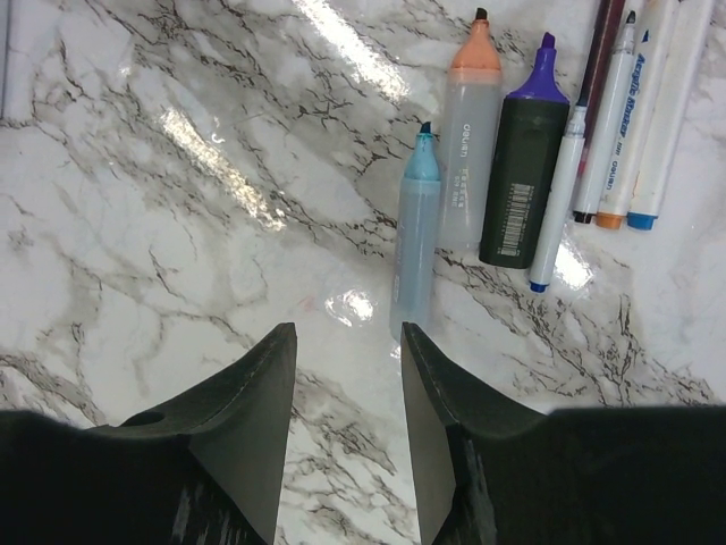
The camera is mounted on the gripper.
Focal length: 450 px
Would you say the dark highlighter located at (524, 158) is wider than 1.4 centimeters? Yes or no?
Yes

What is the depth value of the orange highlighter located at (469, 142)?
19.3 centimeters

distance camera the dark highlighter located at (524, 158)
19.1 centimeters

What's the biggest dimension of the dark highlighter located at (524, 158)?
9.9 centimeters

